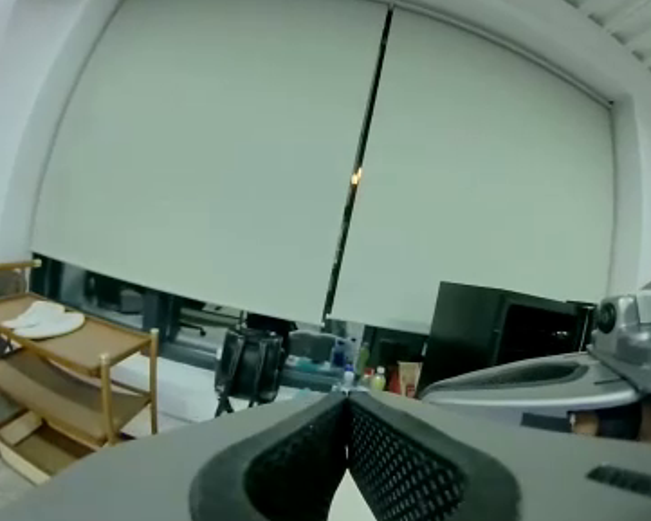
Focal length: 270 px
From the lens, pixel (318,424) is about 8 cm away.
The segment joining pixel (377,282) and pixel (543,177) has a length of 110 cm.
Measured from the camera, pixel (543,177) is 118 cm away.
